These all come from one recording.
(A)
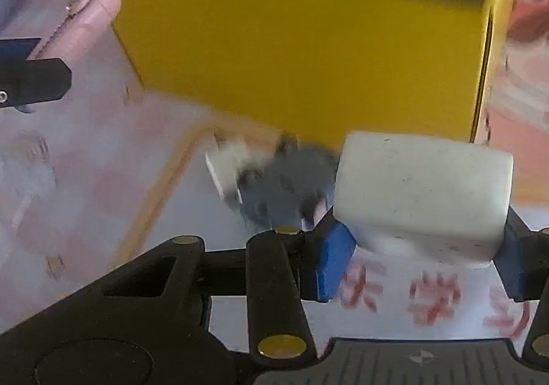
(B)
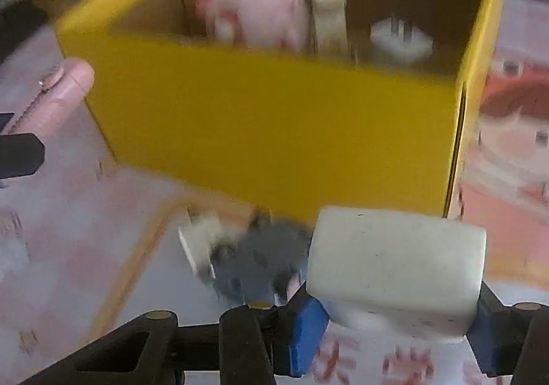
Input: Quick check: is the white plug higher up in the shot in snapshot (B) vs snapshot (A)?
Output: no
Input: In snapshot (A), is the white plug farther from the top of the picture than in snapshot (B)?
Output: no
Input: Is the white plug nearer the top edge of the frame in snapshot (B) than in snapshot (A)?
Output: no
